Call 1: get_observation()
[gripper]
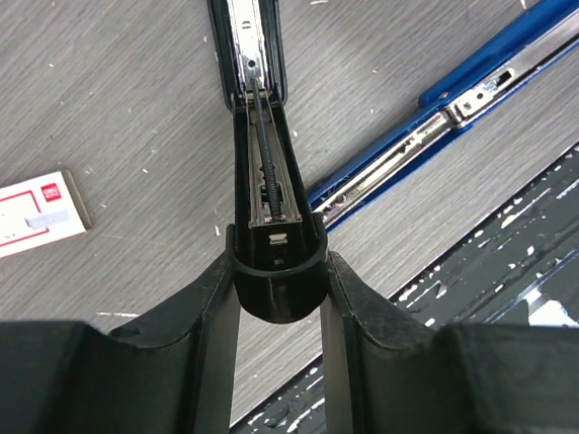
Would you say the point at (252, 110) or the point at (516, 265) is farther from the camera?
the point at (516, 265)

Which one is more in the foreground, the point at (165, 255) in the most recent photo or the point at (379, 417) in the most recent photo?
the point at (379, 417) in the most recent photo

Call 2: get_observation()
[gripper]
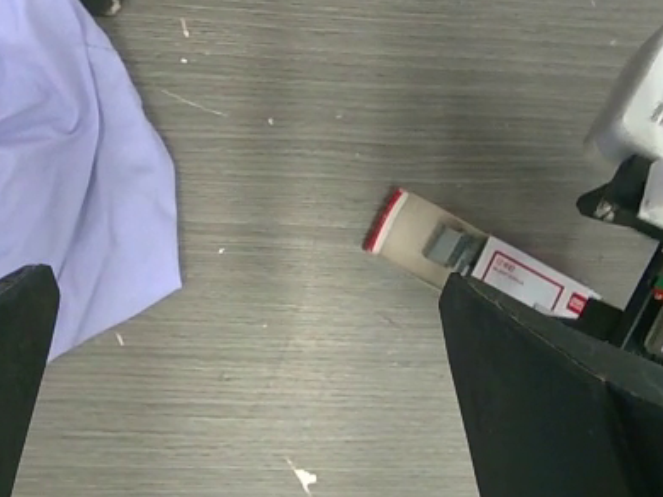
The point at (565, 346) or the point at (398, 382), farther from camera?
the point at (398, 382)

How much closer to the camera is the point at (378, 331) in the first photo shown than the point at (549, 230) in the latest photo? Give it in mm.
303 millimetres

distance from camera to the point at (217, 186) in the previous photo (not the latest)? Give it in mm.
248 millimetres

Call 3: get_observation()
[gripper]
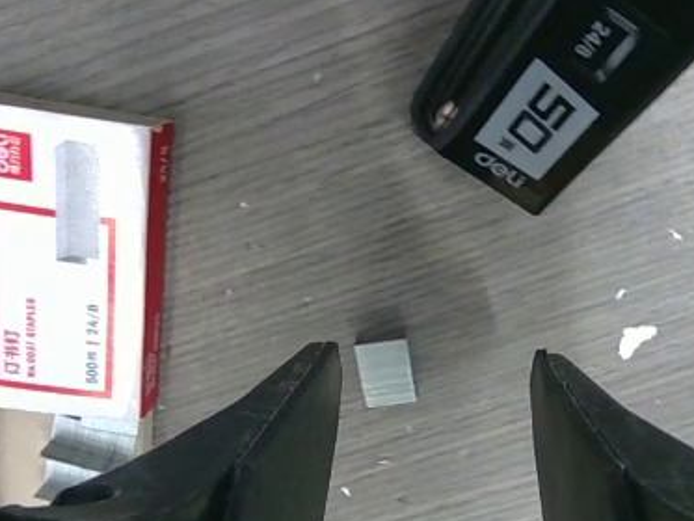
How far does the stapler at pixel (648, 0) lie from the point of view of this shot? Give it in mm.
96 millimetres

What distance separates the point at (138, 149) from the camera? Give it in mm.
154 millimetres

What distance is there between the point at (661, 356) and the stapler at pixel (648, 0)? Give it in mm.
101 millimetres

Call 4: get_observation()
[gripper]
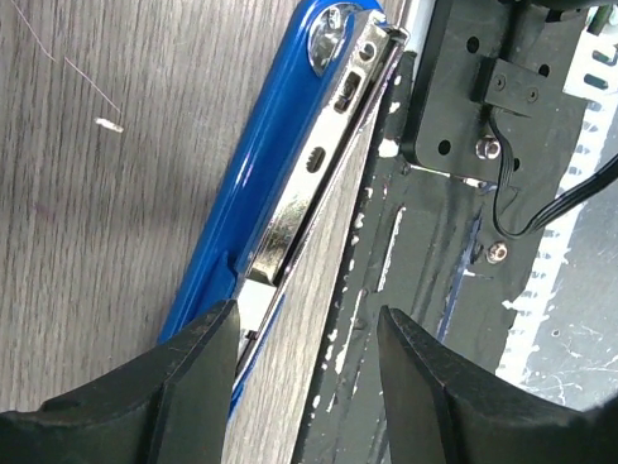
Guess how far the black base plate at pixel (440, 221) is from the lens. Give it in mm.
224 millimetres

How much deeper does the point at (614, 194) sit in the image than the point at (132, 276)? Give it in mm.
86 millimetres

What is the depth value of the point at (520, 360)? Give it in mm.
270 millimetres

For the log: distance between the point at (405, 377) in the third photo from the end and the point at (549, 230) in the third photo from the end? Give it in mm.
112 millimetres

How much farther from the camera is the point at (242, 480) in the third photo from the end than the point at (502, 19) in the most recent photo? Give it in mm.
156 millimetres

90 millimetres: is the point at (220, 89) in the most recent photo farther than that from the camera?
yes

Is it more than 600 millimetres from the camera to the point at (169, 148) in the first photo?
no

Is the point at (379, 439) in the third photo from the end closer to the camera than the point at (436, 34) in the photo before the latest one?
no

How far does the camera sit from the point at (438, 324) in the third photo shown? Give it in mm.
173 millimetres

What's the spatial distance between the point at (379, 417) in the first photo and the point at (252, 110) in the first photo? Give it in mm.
152 millimetres

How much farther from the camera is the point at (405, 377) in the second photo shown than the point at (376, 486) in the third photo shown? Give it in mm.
179 millimetres

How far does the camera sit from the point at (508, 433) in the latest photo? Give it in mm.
51 millimetres

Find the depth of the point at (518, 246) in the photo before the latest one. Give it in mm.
165 millimetres

